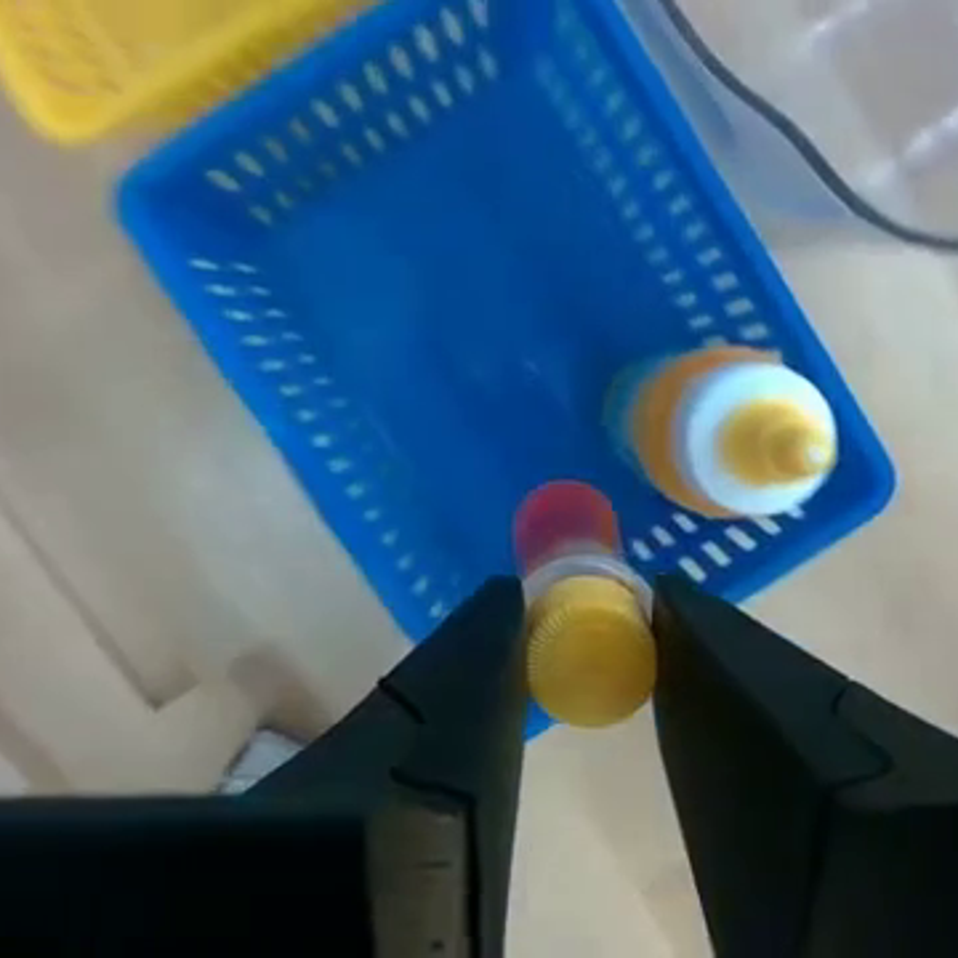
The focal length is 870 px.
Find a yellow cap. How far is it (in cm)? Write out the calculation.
Location: (589, 634)
Edges: (592, 576), (592, 727)
Size in the image = 727 - 576 = 151 px
Actual size ~ 1.7 cm
Distance = focal length * actual size / size in the image = 870 * 1.7 / 151 = 9.8 cm
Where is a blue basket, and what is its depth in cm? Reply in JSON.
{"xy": [440, 230], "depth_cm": 24.0}
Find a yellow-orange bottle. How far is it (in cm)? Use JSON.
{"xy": [719, 416], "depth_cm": 15.4}
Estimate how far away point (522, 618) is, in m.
0.09
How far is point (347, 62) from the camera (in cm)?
18.5
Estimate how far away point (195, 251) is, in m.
0.20
